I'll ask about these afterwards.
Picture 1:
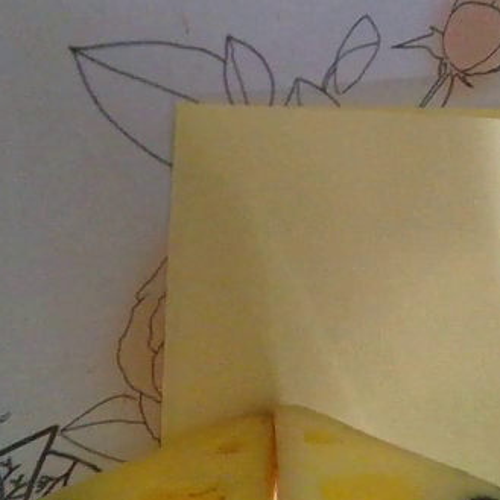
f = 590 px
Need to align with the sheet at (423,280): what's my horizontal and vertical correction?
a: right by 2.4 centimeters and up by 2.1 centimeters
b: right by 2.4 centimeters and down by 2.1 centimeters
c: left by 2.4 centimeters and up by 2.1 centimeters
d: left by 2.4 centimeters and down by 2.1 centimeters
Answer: a
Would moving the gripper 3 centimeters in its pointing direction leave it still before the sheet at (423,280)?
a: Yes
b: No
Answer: b
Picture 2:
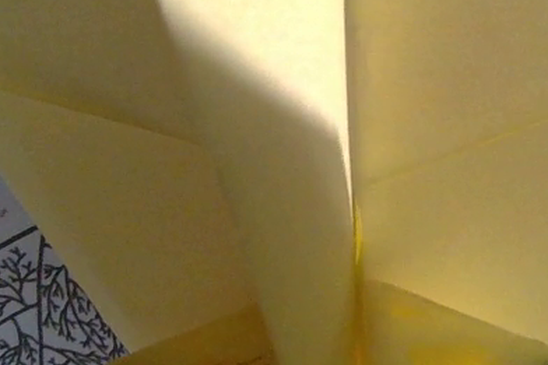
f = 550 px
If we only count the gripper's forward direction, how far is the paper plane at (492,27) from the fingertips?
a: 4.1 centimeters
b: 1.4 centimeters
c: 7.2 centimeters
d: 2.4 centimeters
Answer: b
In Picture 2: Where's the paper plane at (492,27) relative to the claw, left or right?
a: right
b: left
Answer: a
